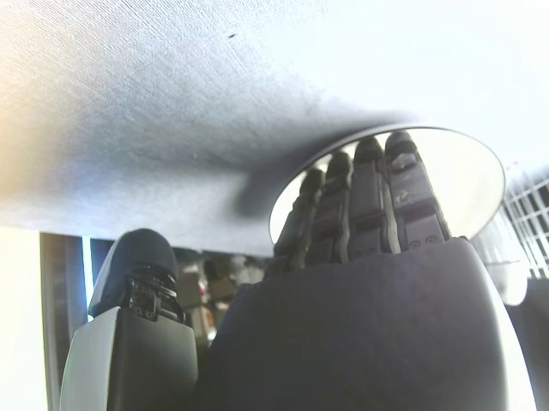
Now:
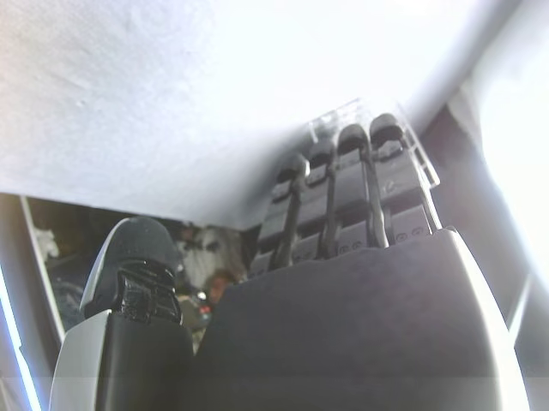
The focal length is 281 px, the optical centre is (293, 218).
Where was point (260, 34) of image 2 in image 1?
[445, 114]
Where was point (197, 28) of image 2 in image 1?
[382, 111]
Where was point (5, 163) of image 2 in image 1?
[133, 220]
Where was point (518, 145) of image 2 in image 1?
out of view
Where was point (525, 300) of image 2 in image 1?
out of view
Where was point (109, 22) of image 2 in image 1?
[292, 107]
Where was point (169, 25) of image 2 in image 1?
[354, 108]
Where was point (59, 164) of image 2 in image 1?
[181, 221]
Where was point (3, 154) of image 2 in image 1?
[134, 214]
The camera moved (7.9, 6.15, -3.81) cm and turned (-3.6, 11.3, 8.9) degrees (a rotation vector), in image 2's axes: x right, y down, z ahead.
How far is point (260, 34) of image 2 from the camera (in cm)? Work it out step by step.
Same point in image 1: (445, 114)
Lens distortion: small
Without the rotation = (445, 114) rotated by (3.6, -11.3, -8.9) degrees = (365, 85)
Disparity in x = 365 - 260 = 105 px
Pixels from centre = 365 - 293 = 72 px
Depth = (focal length · move right - pixels from centre · move ahead) / disparity = (281 · 7.9 - 72 · (-3.81)) / 105 = (2219.9 - (-274.32)) / 105 = 2494.22 / 105 = 23.8 cm
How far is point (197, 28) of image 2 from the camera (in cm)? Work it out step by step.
Same point in image 1: (382, 111)
Lens distortion: small
Without the rotation = (382, 111) rotated by (3.6, -11.3, -8.9) degrees = (307, 86)
Disparity in x = 307 - 197 = 110 px
Pixels from centre = 307 - 293 = 14 px
Depth = (focal length · move right - pixels from centre · move ahead) / disparity = (281 · 7.9 - 14 · (-3.81)) / 110 = (2219.9 - (-53.34)) / 110 = 2273.24 / 110 = 20.7 cm
